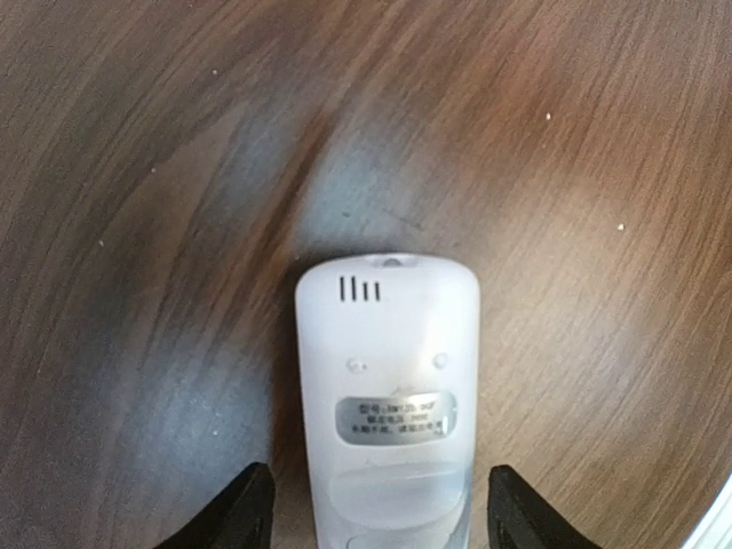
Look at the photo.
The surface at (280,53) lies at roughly 3.7 in from the camera.
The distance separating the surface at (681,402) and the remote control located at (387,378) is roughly 4.9 in.
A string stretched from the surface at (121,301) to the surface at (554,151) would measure 5.3 in.
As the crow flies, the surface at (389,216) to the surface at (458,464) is 2.6 in.
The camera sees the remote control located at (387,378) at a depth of 3.2 in.
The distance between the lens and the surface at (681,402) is 4.5 in.
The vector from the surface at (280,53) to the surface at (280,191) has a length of 1.6 in.
